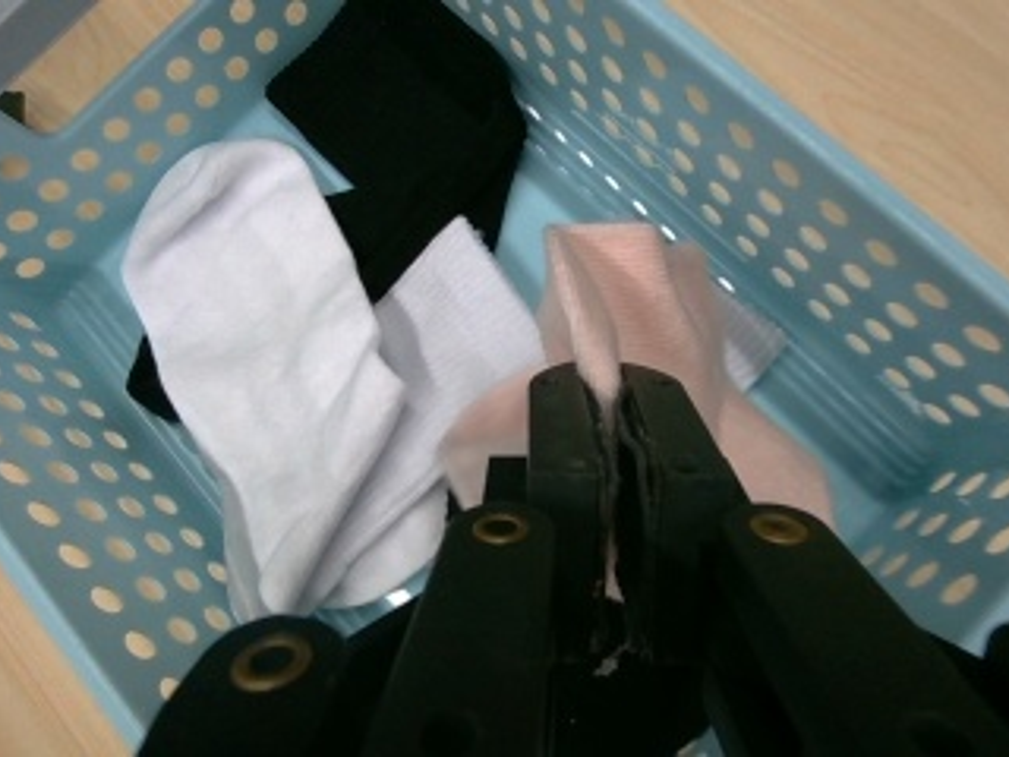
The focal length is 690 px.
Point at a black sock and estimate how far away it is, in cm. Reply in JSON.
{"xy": [408, 108], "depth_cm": 25.3}
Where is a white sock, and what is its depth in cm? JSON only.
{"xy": [263, 364], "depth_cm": 23.2}
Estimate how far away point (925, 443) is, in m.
0.211
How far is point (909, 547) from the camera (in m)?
0.183
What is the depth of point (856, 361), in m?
0.214
